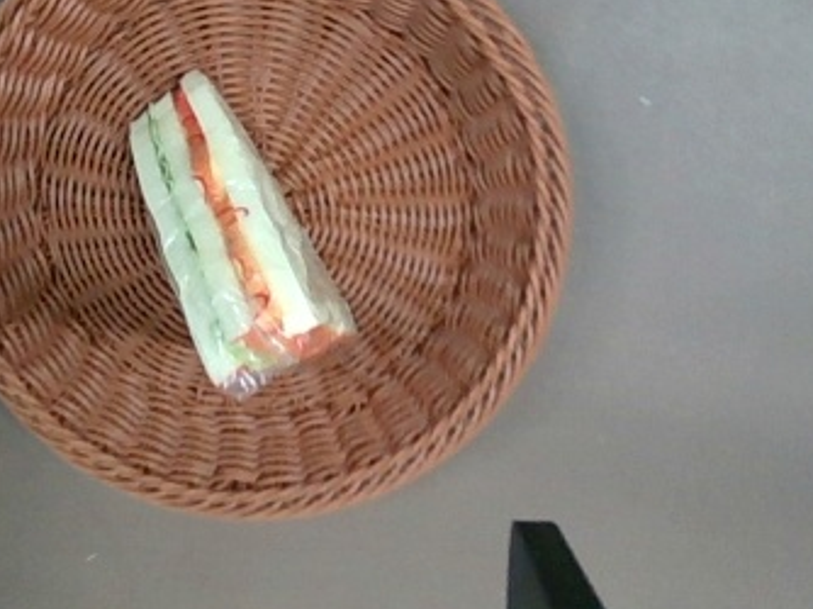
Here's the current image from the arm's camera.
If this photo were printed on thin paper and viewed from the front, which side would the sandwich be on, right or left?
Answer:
Left
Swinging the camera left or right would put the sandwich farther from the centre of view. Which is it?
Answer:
Right
